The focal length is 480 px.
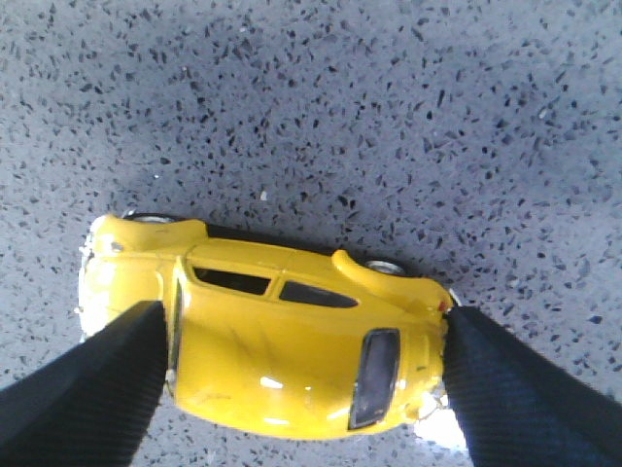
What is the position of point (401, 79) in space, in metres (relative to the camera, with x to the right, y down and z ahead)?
(0.026, -0.040, 0.134)

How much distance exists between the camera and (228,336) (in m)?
0.105

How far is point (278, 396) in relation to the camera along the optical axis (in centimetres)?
10.2

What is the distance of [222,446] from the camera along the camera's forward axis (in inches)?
6.44

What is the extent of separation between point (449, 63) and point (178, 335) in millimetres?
99

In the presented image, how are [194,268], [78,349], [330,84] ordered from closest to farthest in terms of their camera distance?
[78,349]
[194,268]
[330,84]

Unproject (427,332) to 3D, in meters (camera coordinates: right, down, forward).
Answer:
(0.028, 0.026, 0.112)

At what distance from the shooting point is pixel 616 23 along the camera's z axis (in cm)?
12.4

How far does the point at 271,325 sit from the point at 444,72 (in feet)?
0.271

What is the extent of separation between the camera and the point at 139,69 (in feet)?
0.472

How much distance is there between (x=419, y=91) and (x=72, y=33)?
104mm

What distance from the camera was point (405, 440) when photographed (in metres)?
0.154

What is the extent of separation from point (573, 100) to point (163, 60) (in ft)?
0.378

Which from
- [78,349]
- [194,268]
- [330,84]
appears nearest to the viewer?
[78,349]

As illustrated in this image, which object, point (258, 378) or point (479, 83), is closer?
point (258, 378)

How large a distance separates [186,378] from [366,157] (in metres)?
0.077

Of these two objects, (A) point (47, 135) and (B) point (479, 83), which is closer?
(B) point (479, 83)

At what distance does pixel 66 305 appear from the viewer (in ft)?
0.531

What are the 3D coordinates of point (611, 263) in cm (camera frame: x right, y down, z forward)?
(8.5, 1.1, 13.5)

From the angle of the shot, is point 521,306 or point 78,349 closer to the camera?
point 78,349

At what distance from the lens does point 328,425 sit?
0.104 m

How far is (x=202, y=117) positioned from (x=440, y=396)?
102mm

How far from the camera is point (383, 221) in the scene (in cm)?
14.2
